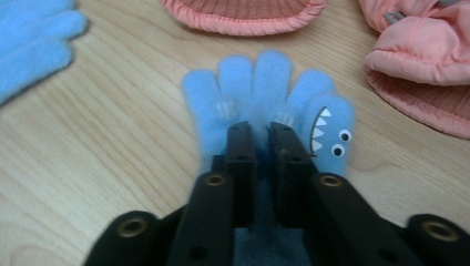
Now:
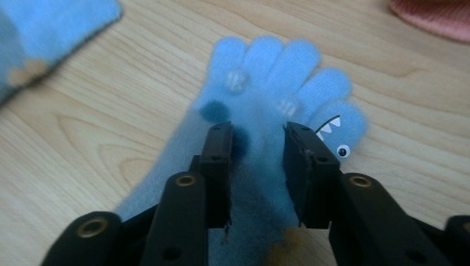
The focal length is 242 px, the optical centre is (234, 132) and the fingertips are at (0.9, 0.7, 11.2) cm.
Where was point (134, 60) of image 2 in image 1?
[73, 117]
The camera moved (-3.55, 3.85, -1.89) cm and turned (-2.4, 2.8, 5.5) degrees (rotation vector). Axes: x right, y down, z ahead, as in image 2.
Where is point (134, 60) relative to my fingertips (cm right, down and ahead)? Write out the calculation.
In image 1: (73, 117)
Lens distortion: small
With the camera's turn undone = (73, 117) rotated by (2.4, -2.8, -5.5) degrees = (54, 123)
Parallax in x = 54 - 134 = -80 px
Pixels from centre = 54 - 234 = -180 px
Depth = (focal length × move right - pixels from centre × move ahead) / parallax = (242 × (-3.55) - (-180) × (-1.89)) / (-80) = (-859.1 - 340.2) / (-80) = -1199.3 / (-80) = 15.0 cm
Right of the camera = (x - centre x) × depth / focal length = (134 - 234) × 15.0 / 242 = -6.2 cm
Down from the camera = (y - centre y) × depth / focal length = (60 - 132) × 15.0 / 242 = -4.5 cm
Offset = (right, down, depth) - fingertips = (-6.2, -4.5, 15.0) - (0.9, 0.7, 11.2) = (-7.1, -5.2, 3.8) cm
Is that point where the fingertips would close? no
